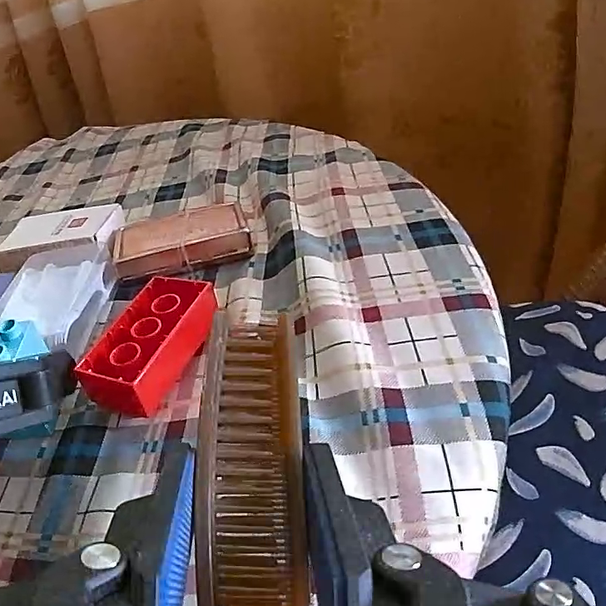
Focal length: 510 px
The direct distance between the red brick at (148, 354) and the brown comb at (252, 478) works out to 4.1 in.
Along its longest axis, the red brick measures 2.7 in.
Comparing how far the brown comb and the red brick are from the camera, the farther is the red brick.
